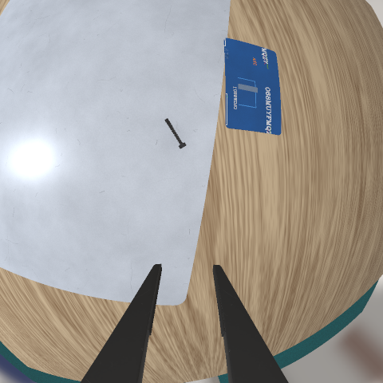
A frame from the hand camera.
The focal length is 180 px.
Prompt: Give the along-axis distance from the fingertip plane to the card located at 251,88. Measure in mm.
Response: Close to 80 mm.

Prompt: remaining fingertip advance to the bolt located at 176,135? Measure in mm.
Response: 61 mm more.

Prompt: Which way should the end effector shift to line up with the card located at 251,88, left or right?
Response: Confirmed: right.

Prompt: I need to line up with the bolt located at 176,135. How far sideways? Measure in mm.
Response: That's 9 mm to the left.

